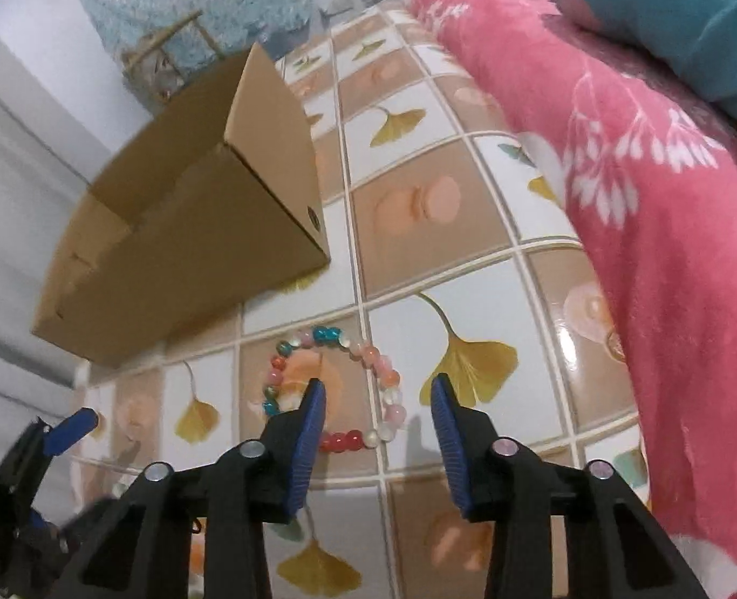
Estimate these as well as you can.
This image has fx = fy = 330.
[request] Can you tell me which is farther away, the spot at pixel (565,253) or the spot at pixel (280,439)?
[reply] Depth comparison of the spot at pixel (565,253) and the spot at pixel (280,439): the farther is the spot at pixel (565,253).
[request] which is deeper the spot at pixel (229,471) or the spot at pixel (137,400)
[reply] Comparing the spot at pixel (229,471) with the spot at pixel (137,400), the object at greater depth is the spot at pixel (137,400).
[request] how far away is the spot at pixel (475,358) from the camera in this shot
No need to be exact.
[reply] The estimated depth of the spot at pixel (475,358) from the camera is 6 inches.
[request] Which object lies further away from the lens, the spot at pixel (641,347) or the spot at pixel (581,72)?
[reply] Of the spot at pixel (641,347) and the spot at pixel (581,72), the one farther from the camera is the spot at pixel (581,72).
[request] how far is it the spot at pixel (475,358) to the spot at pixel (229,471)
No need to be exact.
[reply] The 3D distance between the spot at pixel (475,358) and the spot at pixel (229,471) comes to 5 inches.
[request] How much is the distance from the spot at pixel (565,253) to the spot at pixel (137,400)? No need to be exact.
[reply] A straight line from the spot at pixel (565,253) to the spot at pixel (137,400) would be 14 inches long.
